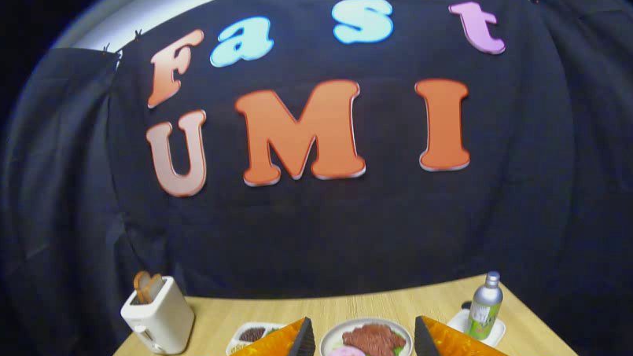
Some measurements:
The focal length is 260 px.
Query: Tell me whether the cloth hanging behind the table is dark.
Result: Yes, it is dark.
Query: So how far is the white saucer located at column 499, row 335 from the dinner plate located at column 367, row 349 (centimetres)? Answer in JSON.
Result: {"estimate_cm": 29.7}
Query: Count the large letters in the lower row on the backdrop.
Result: Three letters.
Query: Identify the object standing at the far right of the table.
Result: It is a silver bottle with a green label.
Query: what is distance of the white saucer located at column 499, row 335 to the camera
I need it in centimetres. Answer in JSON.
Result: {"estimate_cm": 34.0}
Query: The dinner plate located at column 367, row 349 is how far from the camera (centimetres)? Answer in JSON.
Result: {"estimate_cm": 40.5}
